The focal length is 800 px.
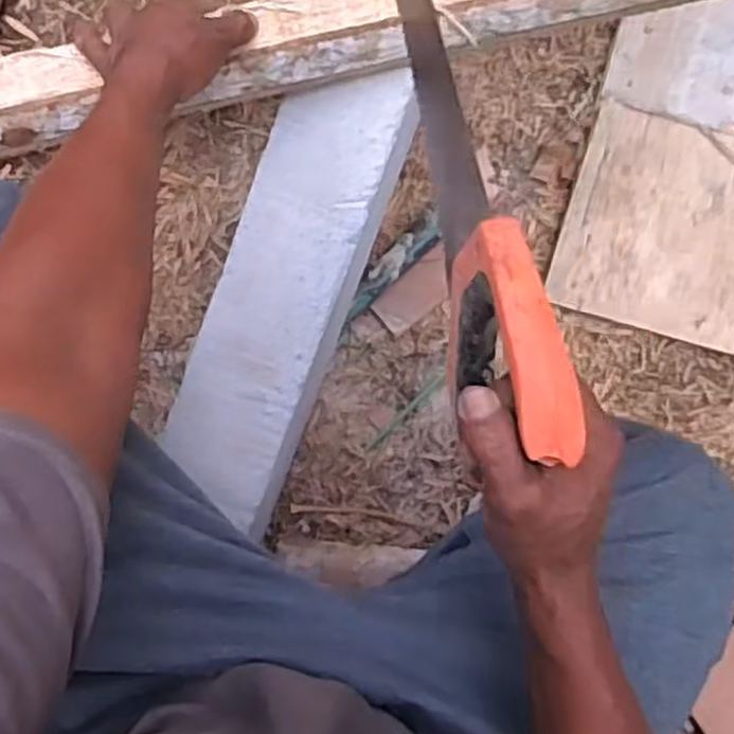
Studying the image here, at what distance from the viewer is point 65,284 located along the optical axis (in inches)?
13.69

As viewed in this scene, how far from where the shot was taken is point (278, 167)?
0.65 metres

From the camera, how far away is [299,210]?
0.65m

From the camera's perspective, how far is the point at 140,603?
446 millimetres

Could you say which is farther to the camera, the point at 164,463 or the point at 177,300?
the point at 177,300

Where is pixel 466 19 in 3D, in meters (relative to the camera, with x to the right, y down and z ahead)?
(0.073, -0.269, 0.617)

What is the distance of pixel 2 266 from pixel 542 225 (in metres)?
0.70

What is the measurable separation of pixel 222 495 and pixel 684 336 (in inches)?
22.19

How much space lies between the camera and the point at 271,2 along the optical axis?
0.59 m

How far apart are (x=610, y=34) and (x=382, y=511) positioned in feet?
1.98

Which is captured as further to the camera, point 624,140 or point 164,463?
point 624,140

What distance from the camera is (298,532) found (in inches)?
35.19

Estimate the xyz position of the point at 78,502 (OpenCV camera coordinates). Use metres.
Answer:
(-0.105, 0.048, 0.278)

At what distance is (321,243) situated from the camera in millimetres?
648

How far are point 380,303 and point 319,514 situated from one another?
0.818 feet

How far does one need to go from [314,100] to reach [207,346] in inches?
8.72

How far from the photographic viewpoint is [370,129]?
64.6cm

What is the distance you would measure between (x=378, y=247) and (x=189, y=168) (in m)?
0.23

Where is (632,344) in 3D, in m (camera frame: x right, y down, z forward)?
(0.293, -0.027, 0.934)

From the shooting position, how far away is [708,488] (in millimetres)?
604
